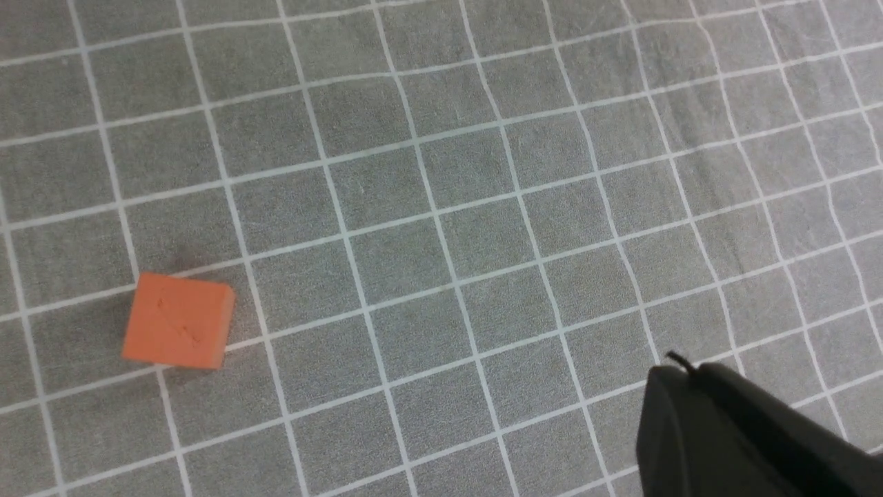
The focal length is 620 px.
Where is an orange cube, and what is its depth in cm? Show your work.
Location: (179, 319)
Opposite edges: (173, 365), (185, 278)
Apparent span = sqrt((185 - 173)^2 + (365 - 278)^2) = 88 px
Real span: about 3.6 cm
Depth = focal length * real span / apparent span = 620 * 3.6 / 88 = 25.4 cm
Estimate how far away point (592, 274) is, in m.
0.35
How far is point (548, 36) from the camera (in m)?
0.37
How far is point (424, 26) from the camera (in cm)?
34.3
